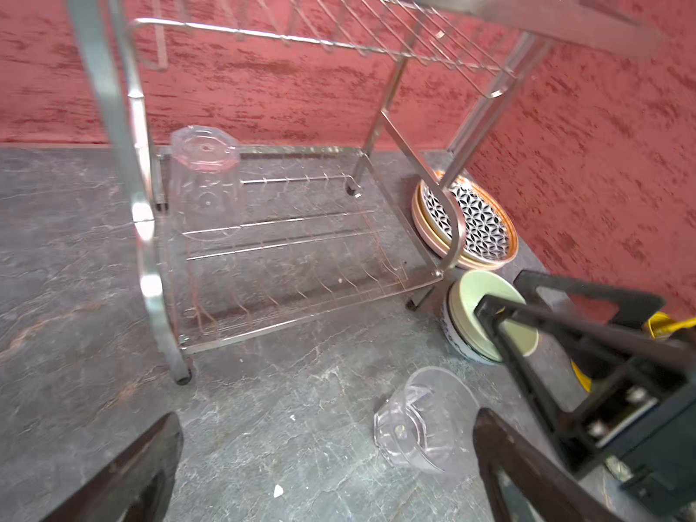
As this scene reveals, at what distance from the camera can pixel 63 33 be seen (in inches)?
12.97

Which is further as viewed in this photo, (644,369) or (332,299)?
(332,299)

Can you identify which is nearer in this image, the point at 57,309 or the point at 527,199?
the point at 57,309

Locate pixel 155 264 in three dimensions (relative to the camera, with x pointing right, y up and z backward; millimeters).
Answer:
(-137, -2, -200)

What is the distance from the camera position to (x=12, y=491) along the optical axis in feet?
0.692

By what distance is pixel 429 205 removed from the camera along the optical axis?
0.565 metres

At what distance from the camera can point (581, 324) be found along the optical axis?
13.9 cm

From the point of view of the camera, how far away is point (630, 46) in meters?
0.178

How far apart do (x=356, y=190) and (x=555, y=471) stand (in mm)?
517

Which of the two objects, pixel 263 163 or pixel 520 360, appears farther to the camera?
pixel 263 163

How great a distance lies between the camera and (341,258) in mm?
455

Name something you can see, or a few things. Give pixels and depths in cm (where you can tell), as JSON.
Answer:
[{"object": "tipped clear cup", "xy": [423, 420]}, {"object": "blue-floral bowl", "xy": [450, 327], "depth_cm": 39.0}, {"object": "pale green bowl", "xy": [473, 298]}]

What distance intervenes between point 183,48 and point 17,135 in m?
0.266

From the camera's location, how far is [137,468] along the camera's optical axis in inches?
2.76

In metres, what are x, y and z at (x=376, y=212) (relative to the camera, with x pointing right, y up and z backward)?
(0.050, 0.083, -0.544)

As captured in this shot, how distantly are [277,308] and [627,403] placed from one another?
0.320m

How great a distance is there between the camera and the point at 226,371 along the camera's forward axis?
12.28 inches

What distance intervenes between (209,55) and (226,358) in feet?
1.304
